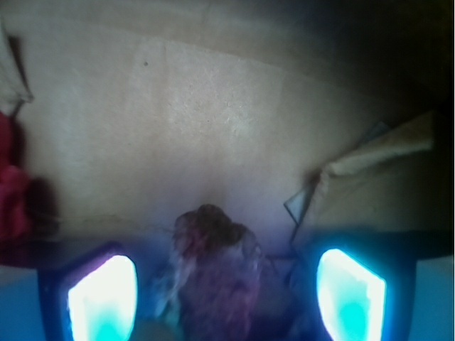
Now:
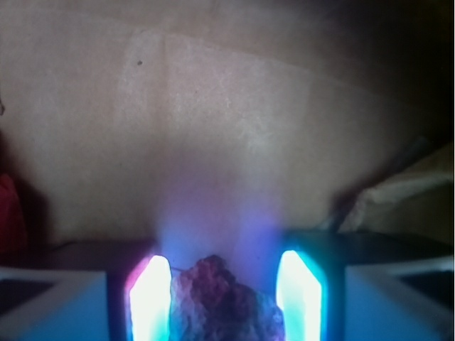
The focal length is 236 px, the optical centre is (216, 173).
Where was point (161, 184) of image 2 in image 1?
[161, 160]
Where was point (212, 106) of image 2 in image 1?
[203, 97]
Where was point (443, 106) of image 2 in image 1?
[402, 96]
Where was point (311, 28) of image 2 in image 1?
[282, 34]
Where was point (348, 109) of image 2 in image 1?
[316, 100]
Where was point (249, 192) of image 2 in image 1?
[233, 168]
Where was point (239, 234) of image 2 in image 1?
[226, 202]
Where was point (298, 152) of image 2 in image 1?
[274, 135]
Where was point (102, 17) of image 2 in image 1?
[115, 27]
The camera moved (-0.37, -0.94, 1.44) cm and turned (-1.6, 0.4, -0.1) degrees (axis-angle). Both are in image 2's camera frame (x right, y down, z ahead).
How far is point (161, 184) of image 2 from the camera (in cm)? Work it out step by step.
In image 1: (161, 160)
Lens distortion: small
With the camera's turn undone = (161, 160) rotated by (1.6, -0.4, 0.1) degrees = (159, 153)
Shift in y = 153 − 184 = -31 px
Pixels from centre = 153 − 173 = -20 px
Depth = (focal length × move down − pixels from centre × move ahead) / shift = (236 × (-0.94) − (-20) × 1.44) / (-31) = (-221.84 − (-28.8)) / (-31) = -193.04 / (-31) = 6.2 cm
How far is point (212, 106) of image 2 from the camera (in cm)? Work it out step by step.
In image 1: (203, 97)
Lens distortion: small
With the camera's turn undone = (203, 97) rotated by (1.6, -0.4, 0.1) degrees = (201, 90)
Shift in y = 90 − 106 = -16 px
Pixels from centre = 90 − 173 = -83 px
Depth = (focal length × move down − pixels from centre × move ahead) / shift = (236 × (-0.94) − (-83) × 1.44) / (-16) = (-221.84 − (-119.52)) / (-16) = -102.32 / (-16) = 6.4 cm
